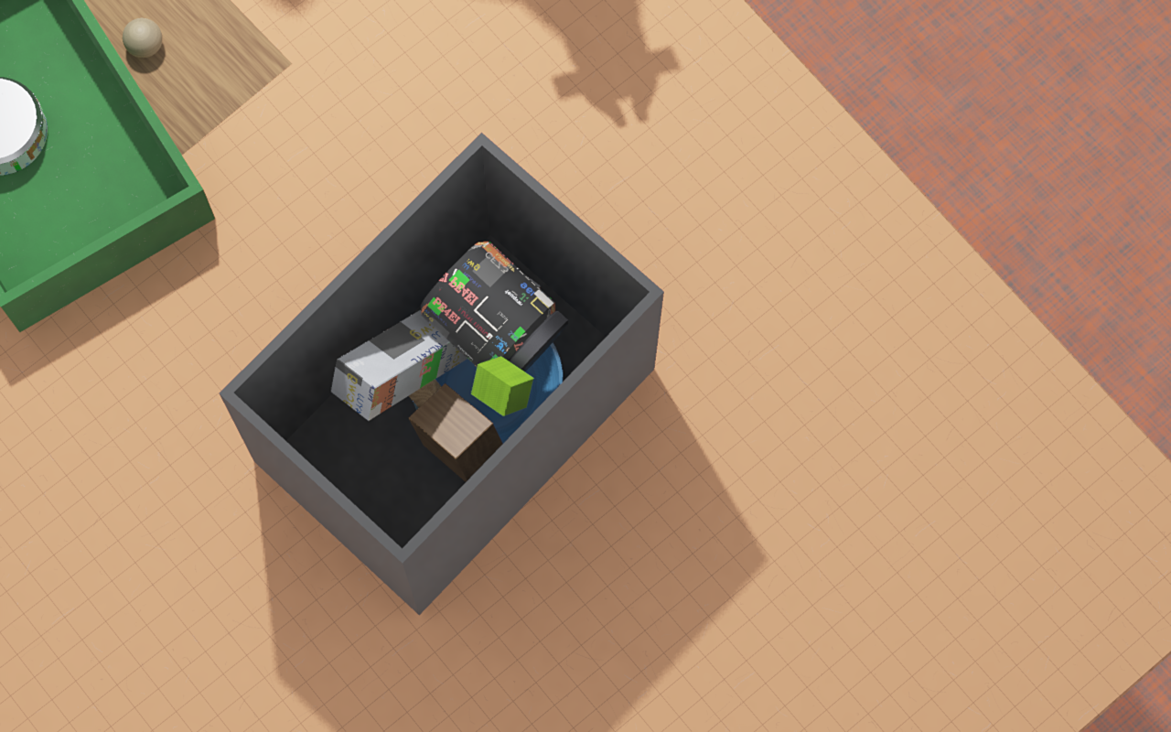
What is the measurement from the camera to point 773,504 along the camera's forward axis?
2.09m

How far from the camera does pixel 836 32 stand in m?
3.17

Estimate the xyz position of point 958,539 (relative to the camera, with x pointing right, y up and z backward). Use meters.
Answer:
(0.323, -0.150, -2.086)

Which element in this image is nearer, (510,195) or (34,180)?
(510,195)

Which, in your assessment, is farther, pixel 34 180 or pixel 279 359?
pixel 34 180

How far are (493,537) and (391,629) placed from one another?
0.389ft

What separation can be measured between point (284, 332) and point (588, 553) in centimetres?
35.3

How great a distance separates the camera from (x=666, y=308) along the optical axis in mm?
2143

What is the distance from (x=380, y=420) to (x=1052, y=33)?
1.41 metres

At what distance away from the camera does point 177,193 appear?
2091 mm

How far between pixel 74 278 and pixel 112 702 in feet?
1.21

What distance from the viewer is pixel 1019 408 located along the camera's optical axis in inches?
83.45

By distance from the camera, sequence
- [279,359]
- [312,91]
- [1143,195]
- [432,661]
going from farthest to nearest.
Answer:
[1143,195] → [312,91] → [432,661] → [279,359]

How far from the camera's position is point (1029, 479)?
2.10 m

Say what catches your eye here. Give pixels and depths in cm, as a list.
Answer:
- block (502, 386): 192.5 cm
- ball (142, 37): 217.6 cm

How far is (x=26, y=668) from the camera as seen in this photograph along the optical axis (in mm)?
2049

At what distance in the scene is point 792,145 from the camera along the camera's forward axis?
7.179ft

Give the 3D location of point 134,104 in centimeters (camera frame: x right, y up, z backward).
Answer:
(-40.6, 23.5, -216.7)
